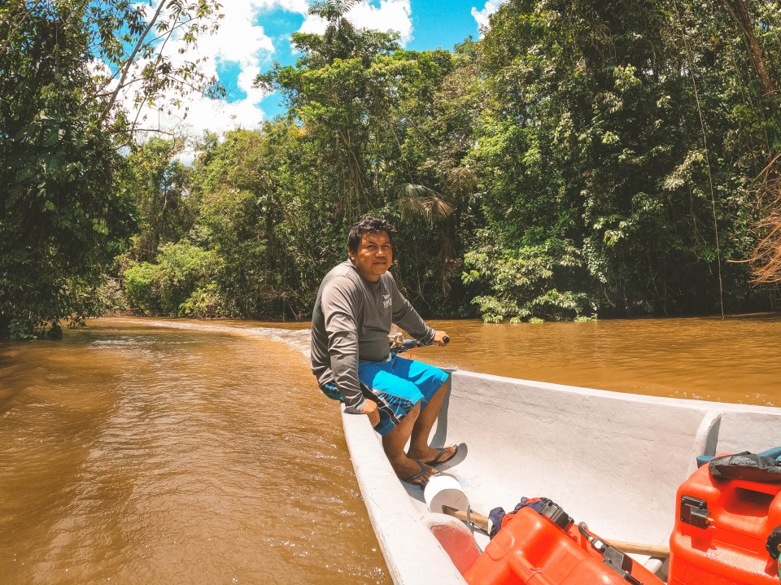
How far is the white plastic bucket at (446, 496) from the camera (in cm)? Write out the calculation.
Edges: (423, 495), (466, 495)
Actual span ≈ 20.8 cm
Apparent span = 466 - 423 = 43 px
Focal length ≈ 480 px
Depth = focal length × actual span / apparent span = 480 × 20.8 / 43 = 232.2 cm
